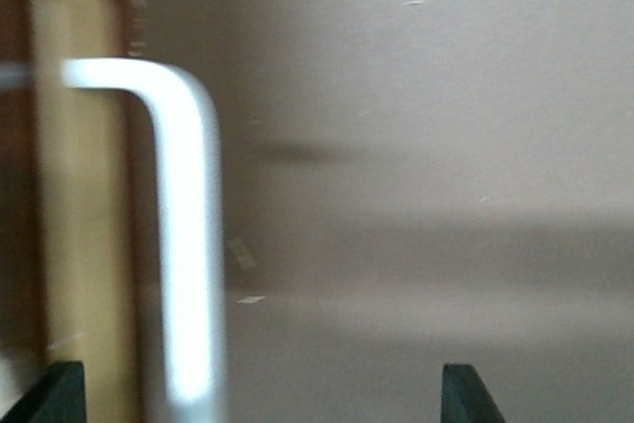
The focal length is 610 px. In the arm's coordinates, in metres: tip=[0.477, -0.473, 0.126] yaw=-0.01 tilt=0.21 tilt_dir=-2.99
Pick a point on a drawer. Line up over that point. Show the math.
Drawer: at (2, 159)
Spot straight below the gripper: (340, 240)
Gap right in the image ~ -0.060 m
Gap up in the image ~ 0.061 m
Image right, in the arm's axes = (cos(yaw), sin(yaw)) = (cos(-0.01), sin(-0.01)) = (1.000, -0.010)
Image up, in the arm's axes = (-sin(yaw), cos(yaw)) = (0.010, 1.000)
Move = gap right * image right + gap up * image up = -0.060 * (1.000, -0.010) + 0.061 * (0.010, 1.000) = (-0.059, 0.062) m
Target = tip + move = (0.477, -0.473) + (-0.059, 0.062) = (0.418, -0.411) m
Distance to move = sqrt((-0.059)**2 + 0.062**2) = 0.086 m
Lined up to begin with (within 0.02 m)? 0.086 >= 0.02, so no
